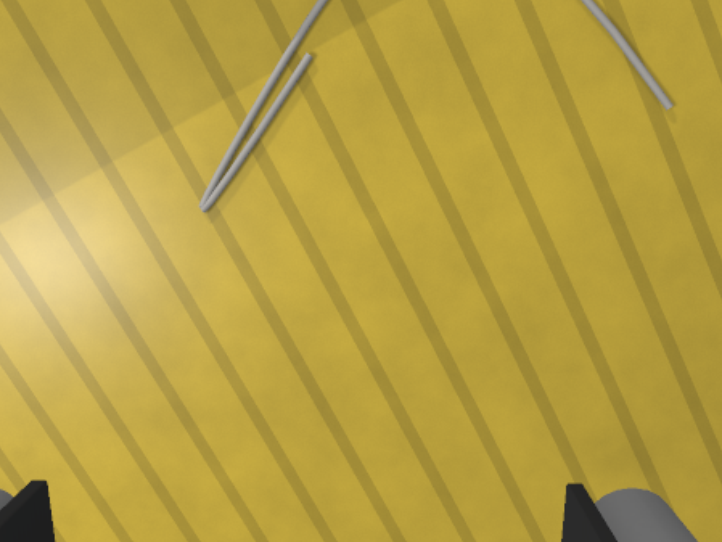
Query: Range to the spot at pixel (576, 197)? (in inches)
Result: 12.6 in
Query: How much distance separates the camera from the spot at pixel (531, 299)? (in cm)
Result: 33.2 cm
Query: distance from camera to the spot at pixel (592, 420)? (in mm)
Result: 343 mm
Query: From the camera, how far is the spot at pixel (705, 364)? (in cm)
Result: 33.3 cm
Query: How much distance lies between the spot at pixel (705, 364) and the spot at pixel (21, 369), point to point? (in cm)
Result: 38.7 cm
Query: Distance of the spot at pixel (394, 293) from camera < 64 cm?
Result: yes
